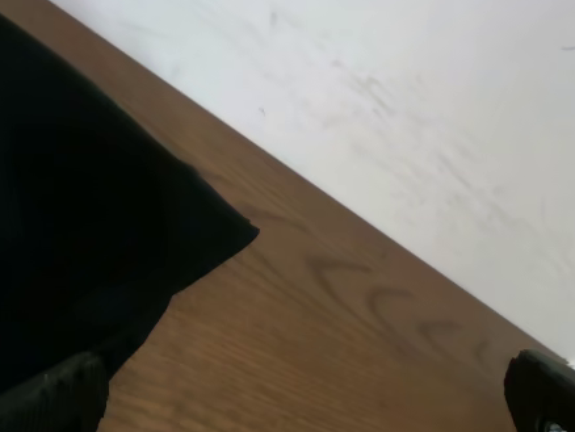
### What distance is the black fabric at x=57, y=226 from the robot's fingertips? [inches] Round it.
I'd put it at 8 in.

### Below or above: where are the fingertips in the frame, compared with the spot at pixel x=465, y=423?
The fingertips appear above the spot at pixel x=465, y=423 in the frame.

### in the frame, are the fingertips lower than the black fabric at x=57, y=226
Yes.

